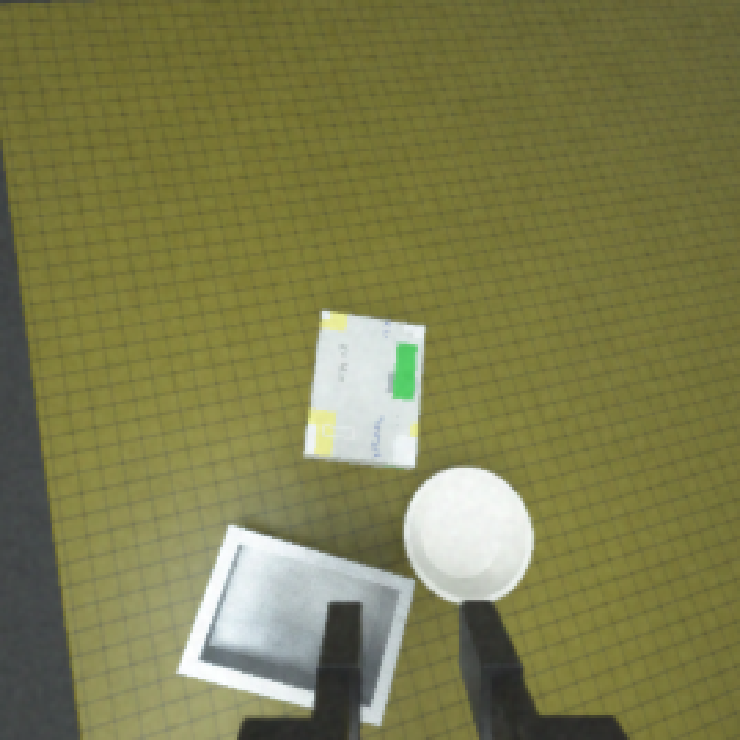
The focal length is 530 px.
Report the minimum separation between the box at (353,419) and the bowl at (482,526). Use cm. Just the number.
1.4
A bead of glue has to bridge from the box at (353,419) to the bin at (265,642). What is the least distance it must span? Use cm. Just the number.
6.1
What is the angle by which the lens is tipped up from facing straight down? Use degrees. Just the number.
22
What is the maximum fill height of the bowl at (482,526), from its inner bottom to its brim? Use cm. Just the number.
1.8
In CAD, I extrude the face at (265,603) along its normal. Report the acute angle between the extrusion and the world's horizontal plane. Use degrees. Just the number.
90
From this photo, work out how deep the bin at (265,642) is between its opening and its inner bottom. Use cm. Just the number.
5.0
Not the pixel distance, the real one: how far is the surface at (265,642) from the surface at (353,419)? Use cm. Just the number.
15.8
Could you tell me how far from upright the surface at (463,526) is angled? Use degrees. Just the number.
90
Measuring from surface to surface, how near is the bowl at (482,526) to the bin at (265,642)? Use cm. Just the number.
0.9
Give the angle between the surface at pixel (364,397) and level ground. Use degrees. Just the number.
0
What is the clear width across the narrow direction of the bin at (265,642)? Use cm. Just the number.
6.5
